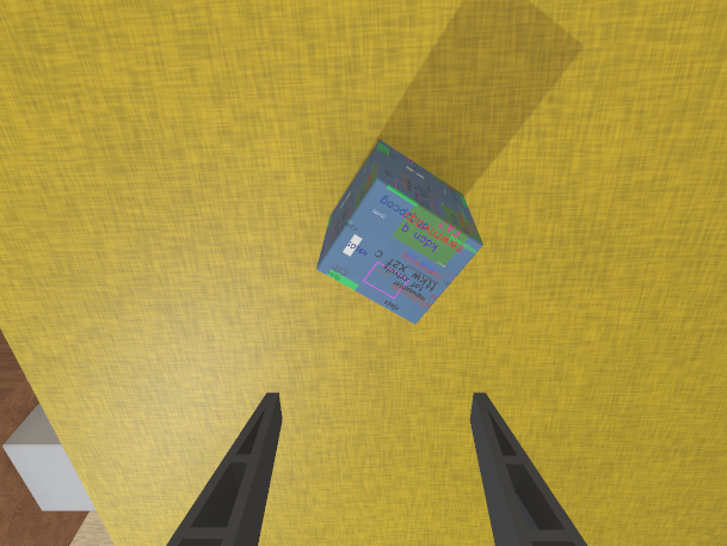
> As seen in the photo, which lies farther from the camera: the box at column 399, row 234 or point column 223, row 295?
point column 223, row 295
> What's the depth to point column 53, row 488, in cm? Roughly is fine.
132 centimetres
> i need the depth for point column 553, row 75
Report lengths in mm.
288 millimetres
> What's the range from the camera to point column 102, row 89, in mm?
302 millimetres
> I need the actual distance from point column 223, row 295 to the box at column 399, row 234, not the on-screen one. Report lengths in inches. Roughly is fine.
7 inches
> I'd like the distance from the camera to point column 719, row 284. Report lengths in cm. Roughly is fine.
35 centimetres
